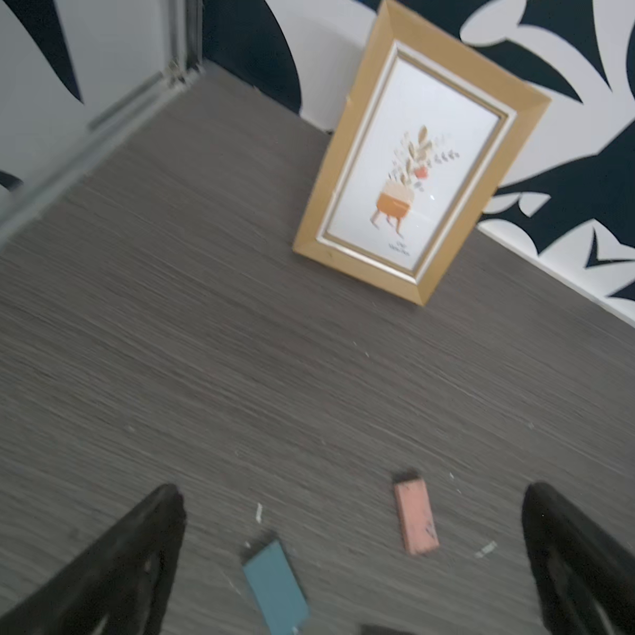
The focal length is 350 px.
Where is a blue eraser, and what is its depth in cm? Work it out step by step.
Position in the image: (268, 570)
Edges: (256, 599), (295, 582)
Span in the image = sqrt((295 - 256)**2 + (599 - 582)**2) = 43 px
Real span ~ 2.5 cm
Depth = focal length * real span / span in the image = 350 * 2.5 / 43 = 20.3 cm
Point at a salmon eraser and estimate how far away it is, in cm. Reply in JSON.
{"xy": [409, 490], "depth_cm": 28.2}
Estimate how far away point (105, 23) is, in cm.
33.5
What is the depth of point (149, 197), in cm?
32.7
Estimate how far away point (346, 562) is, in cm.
25.0
